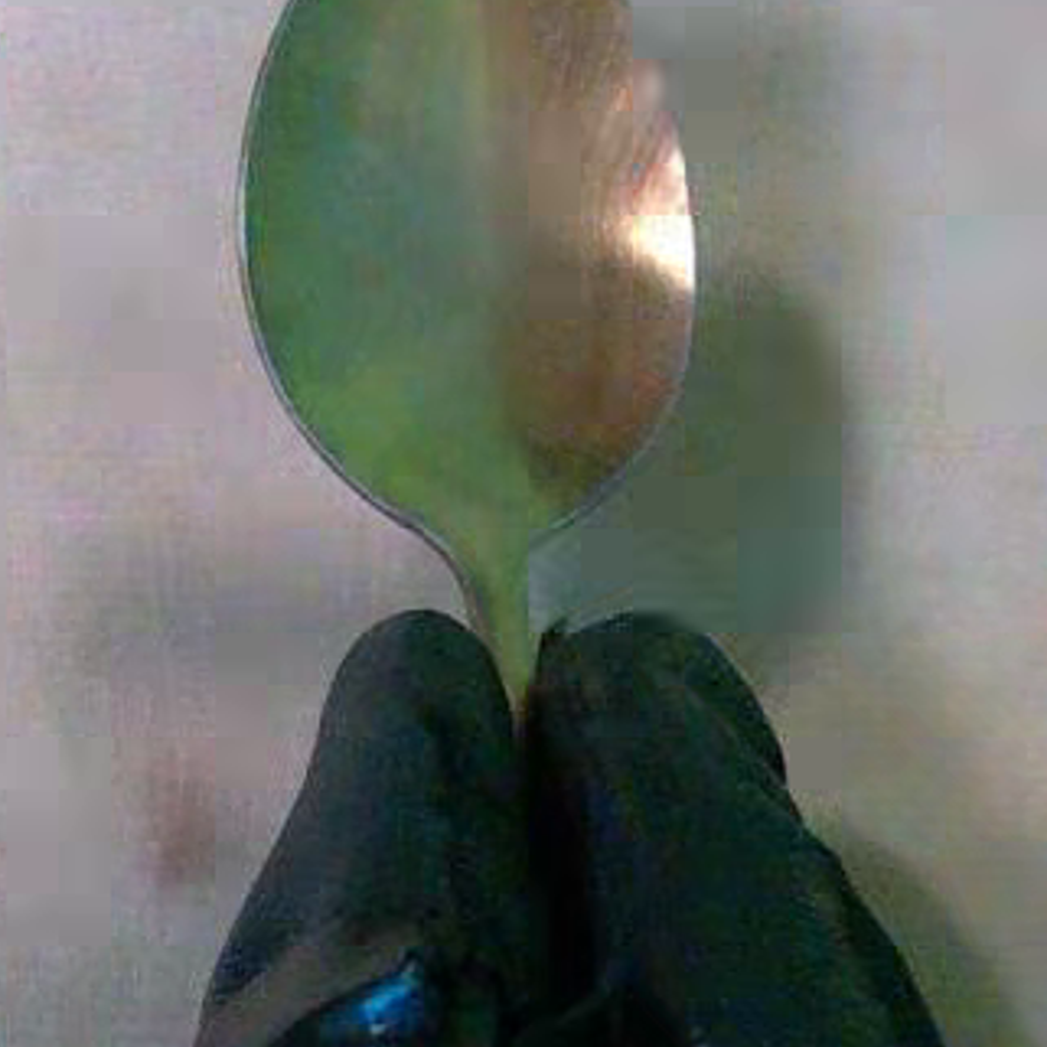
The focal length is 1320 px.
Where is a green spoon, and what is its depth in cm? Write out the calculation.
Location: (464, 171)
Edges: (246, 275), (693, 275)
Apparent size = 693 - 246 = 447 px
Physical size ≈ 4.0 cm
Distance = focal length * physical size / apparent size = 1320 * 4.0 / 447 = 11.8 cm
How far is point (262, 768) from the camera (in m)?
0.116
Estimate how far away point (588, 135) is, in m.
0.115
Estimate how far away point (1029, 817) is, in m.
0.118
